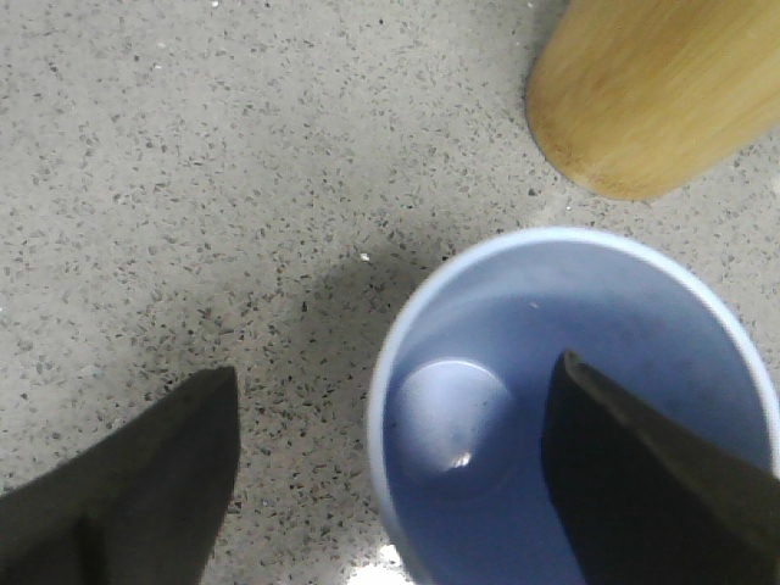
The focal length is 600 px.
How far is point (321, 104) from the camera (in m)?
0.234
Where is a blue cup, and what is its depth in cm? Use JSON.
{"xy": [472, 347], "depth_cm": 19.8}
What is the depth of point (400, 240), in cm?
22.3
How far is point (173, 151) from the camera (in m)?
0.221
